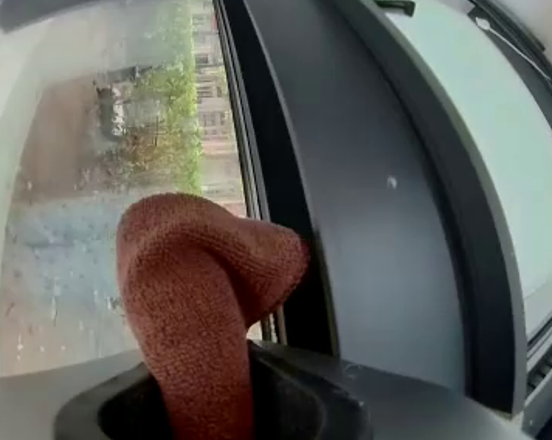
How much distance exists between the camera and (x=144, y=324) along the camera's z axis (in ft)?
0.204

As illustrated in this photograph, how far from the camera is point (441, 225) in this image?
10.4 cm

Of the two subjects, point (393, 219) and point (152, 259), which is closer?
point (152, 259)

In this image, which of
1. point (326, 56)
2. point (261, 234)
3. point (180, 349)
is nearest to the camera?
point (180, 349)

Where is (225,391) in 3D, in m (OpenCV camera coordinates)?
(-0.014, 0.058, 0.068)

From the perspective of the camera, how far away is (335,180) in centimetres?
10.4

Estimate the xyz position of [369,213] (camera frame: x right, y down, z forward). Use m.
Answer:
(0.040, -0.003, 0.101)

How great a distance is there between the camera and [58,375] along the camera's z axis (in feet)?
0.157

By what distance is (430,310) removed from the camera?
0.092m

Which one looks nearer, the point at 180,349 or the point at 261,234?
the point at 180,349

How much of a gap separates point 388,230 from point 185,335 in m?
0.089

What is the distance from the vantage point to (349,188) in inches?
4.09

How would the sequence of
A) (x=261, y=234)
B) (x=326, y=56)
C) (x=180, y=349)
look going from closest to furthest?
(x=180, y=349) < (x=261, y=234) < (x=326, y=56)

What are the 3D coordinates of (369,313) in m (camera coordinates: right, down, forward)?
(0.037, 0.035, 0.088)

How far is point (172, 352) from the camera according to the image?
6.4 centimetres

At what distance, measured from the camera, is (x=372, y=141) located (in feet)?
0.378

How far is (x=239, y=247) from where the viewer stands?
0.264 feet

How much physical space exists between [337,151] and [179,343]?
0.335 ft

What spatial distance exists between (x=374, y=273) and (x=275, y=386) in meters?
0.056

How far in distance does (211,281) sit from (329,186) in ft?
0.205

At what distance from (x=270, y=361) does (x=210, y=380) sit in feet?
0.074

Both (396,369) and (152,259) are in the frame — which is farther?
(396,369)

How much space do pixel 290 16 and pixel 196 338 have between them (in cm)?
20.5
